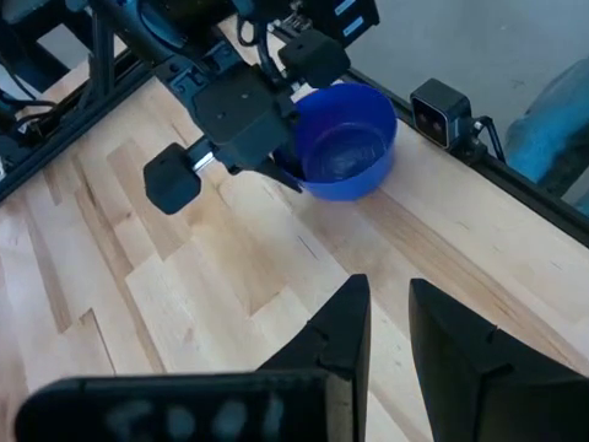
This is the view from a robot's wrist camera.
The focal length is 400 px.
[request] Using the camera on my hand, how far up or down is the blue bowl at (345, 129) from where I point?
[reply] 1.0cm up.
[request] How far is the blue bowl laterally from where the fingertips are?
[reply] 2.2cm left.
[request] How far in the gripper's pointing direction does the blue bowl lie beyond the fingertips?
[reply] About 30.7cm.
